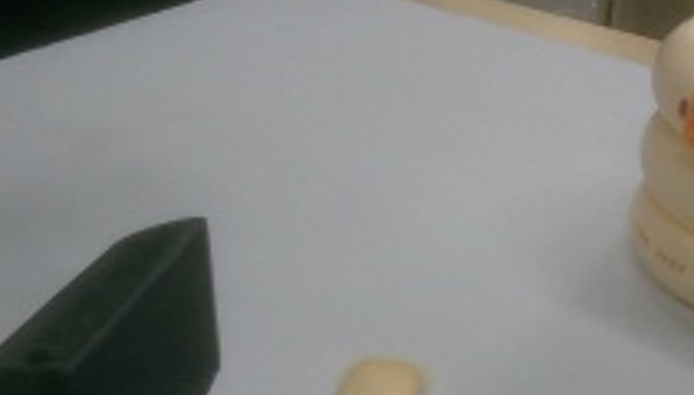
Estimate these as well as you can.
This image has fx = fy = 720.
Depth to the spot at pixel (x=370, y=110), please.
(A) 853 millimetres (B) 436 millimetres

B

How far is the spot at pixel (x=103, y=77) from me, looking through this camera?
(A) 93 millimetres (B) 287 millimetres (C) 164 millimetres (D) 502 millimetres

D

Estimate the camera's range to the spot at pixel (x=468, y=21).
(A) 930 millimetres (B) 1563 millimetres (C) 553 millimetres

C

